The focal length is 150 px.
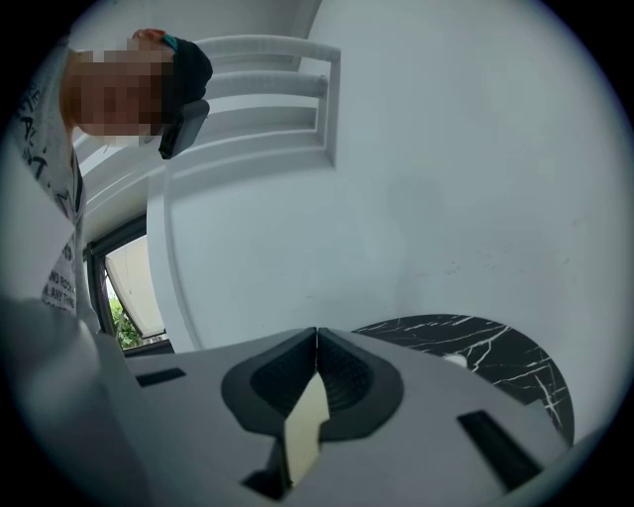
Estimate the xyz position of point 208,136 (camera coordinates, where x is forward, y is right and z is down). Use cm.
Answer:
(64.8, -66.9, -70.4)

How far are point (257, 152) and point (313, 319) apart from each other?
93.5cm

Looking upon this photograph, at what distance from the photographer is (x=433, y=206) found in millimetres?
412

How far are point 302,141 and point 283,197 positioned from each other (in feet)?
1.506

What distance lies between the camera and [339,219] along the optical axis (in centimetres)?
78.0

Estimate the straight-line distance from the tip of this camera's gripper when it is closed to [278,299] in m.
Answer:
0.555

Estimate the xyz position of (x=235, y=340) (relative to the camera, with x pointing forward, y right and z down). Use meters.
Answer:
(0.526, -0.350, 0.373)

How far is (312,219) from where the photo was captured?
734 millimetres

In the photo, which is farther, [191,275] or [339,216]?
[339,216]

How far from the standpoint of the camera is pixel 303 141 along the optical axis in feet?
2.719

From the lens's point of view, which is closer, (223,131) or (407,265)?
(407,265)

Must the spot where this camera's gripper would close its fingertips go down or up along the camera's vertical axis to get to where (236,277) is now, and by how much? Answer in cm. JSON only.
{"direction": "down", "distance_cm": 5.8}

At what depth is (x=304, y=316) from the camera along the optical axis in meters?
0.632

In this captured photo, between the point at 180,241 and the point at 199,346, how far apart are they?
0.462m

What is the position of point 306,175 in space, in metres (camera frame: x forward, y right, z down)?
(0.779, -0.066, -0.424)

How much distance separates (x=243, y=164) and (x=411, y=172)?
79.0cm

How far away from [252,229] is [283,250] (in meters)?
0.173

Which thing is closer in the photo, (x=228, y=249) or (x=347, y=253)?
(x=228, y=249)

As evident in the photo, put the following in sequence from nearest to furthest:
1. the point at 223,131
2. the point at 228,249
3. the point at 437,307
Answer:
the point at 437,307, the point at 228,249, the point at 223,131

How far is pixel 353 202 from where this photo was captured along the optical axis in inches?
31.49

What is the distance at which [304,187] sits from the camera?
29.90 inches

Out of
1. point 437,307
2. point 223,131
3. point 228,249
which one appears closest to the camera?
point 437,307

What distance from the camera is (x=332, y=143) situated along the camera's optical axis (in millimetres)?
776

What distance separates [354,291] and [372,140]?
27.75 inches

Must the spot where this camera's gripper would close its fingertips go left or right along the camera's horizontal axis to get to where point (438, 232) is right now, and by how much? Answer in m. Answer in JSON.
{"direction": "right", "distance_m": 0.411}

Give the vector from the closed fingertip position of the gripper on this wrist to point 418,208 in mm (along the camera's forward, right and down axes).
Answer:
(359, 365, -208)

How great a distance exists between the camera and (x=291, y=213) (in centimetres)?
70.8
